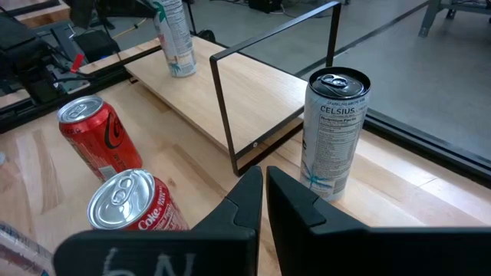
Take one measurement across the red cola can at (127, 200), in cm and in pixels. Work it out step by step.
Actual size ≈ 6.3 cm
Edge pixels: (90, 200), (172, 200)
Size in pixels = 172 − 90 = 82 px
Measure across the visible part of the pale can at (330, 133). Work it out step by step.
Actual size ≈ 5.2 cm
Edge pixels: (303, 130), (358, 137)
Size in pixels = √((358 − 303)² + (137 − 130)²) = 55 px
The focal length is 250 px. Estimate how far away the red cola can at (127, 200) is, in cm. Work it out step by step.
Distance from the camera = focal length × actual size ÷ size in pixels = 250 × 6.3 ÷ 82 = 19.2 cm
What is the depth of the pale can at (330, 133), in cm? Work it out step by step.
Distance from the camera = focal length × actual size ÷ size in pixels = 250 × 5.2 ÷ 55 = 23.6 cm
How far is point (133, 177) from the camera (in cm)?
20.8
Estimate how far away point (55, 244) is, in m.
0.307
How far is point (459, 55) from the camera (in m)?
2.034
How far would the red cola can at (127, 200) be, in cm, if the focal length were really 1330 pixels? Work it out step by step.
Distance from the camera = focal length × actual size ÷ size in pixels = 1330 × 6.3 ÷ 82 = 102.2 cm
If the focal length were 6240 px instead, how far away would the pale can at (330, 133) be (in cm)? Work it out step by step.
Distance from the camera = focal length × actual size ÷ size in pixels = 6240 × 5.2 ÷ 55 = 590.0 cm
